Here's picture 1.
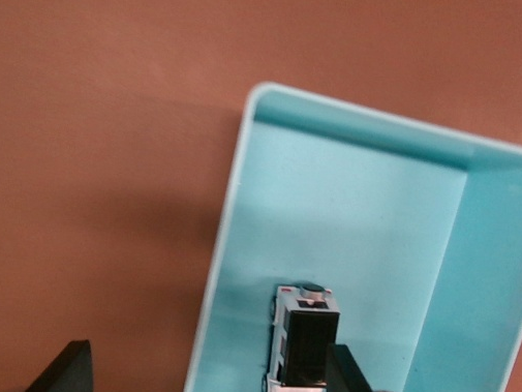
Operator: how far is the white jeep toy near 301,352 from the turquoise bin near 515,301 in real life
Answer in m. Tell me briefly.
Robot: Estimated: 0.175 m.
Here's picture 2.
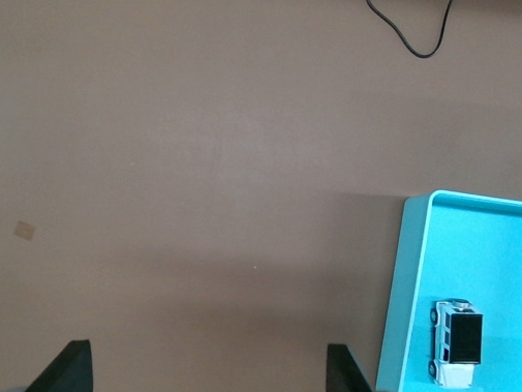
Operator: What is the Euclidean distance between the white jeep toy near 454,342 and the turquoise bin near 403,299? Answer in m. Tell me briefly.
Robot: It's about 0.098 m.
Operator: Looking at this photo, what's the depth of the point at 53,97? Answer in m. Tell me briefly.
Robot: It's about 0.586 m away.
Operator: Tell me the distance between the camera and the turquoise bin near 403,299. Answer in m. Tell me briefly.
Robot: Depth: 0.540 m.
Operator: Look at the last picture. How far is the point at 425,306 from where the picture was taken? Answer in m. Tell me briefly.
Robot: Its depth is about 0.606 m.
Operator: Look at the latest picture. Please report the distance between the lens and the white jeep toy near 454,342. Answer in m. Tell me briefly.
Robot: Maybe 0.554 m.
